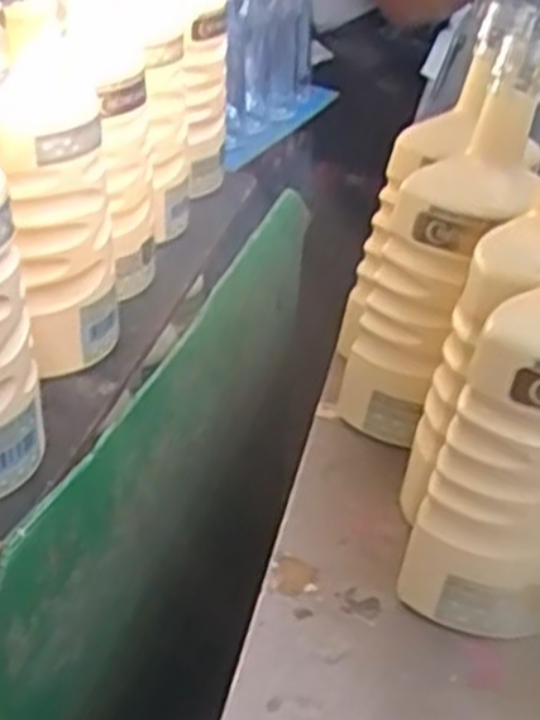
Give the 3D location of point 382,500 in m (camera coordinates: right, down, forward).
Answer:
(0.071, 0.088, 0.602)

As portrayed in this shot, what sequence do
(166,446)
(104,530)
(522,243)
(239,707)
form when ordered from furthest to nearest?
(166,446)
(104,530)
(522,243)
(239,707)

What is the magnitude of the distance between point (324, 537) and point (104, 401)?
17.1cm

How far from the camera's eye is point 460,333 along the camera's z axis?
51.8cm

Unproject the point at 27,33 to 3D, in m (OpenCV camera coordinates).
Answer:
(-0.134, -0.178, 0.543)

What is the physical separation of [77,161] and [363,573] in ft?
0.959

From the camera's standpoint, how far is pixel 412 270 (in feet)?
1.893

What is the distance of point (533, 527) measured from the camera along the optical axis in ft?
1.540

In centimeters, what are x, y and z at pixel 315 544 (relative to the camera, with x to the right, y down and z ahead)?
(2.7, 10.7, 55.2)

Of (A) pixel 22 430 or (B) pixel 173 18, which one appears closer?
(A) pixel 22 430

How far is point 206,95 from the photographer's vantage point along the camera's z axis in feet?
2.645

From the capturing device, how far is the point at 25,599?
52.4cm

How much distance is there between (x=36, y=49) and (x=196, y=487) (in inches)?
14.47

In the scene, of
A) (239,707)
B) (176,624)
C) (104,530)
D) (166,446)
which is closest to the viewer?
(239,707)

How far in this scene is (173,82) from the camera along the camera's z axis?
0.720 metres

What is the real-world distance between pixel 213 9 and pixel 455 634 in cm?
51.3

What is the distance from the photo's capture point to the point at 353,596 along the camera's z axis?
0.519 meters

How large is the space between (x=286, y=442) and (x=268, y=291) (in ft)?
0.487

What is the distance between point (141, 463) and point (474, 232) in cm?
25.9

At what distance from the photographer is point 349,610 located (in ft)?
1.679

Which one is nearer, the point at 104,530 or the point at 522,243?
the point at 522,243

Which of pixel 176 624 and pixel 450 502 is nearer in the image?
pixel 450 502

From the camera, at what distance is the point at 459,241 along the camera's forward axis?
555 millimetres
